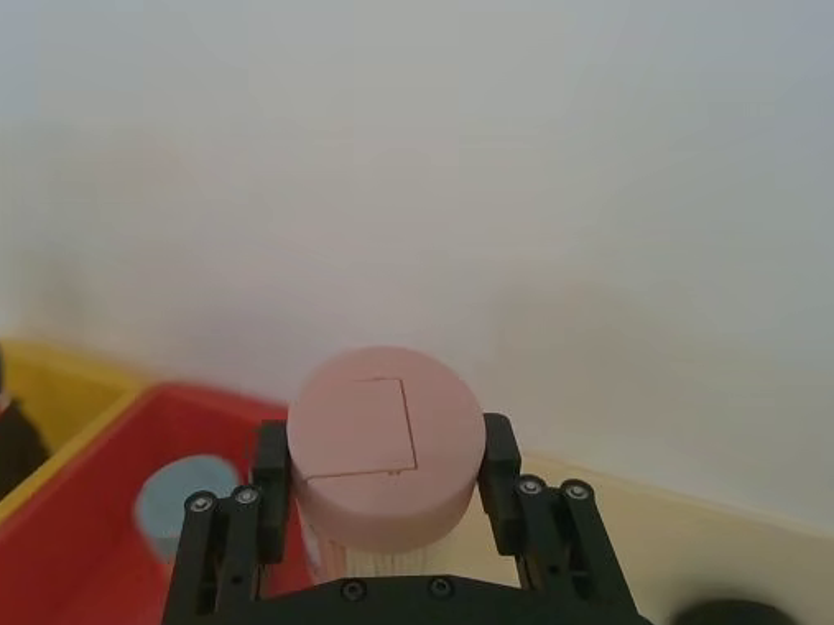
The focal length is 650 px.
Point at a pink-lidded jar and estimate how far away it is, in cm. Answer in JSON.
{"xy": [384, 423], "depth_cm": 16.1}
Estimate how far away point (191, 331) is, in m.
0.397
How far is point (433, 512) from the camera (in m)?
0.149
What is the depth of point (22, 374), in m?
0.457
